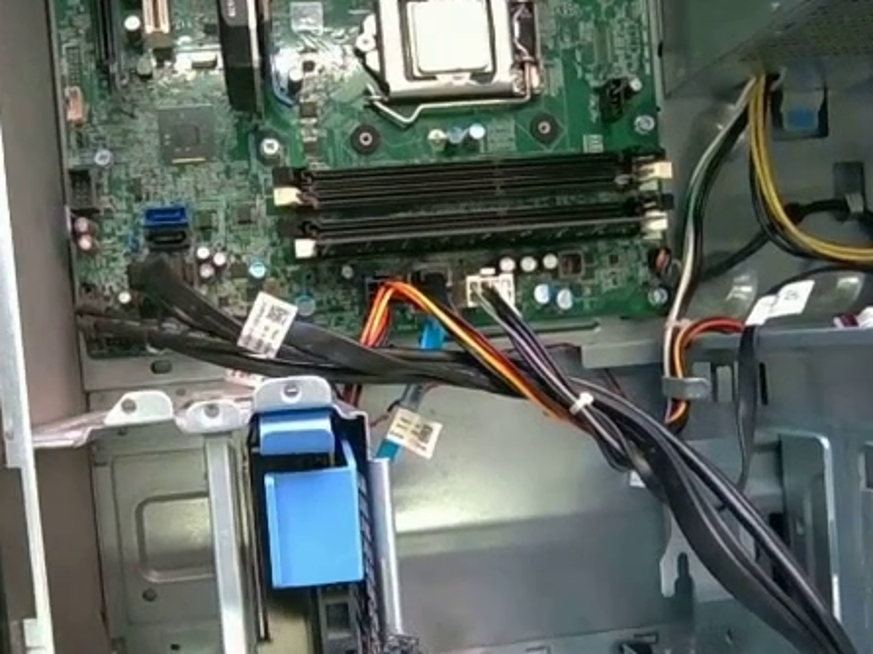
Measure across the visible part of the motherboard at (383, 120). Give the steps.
Physical size ~ 24.2 cm
Opposite edges: (65, 120), (656, 120)
Size in the image = 656 - 65 = 591 px
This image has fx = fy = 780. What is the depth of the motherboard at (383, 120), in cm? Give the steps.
Distance from the camera = focal length * physical size / size in the image = 780 * 24.2 / 591 = 31.9 cm
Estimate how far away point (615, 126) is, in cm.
32.3
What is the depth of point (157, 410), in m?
0.172
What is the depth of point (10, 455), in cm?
16.0
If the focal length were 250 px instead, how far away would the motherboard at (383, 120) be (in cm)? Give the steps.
Distance from the camera = focal length * physical size / size in the image = 250 * 24.2 / 591 = 10.2 cm
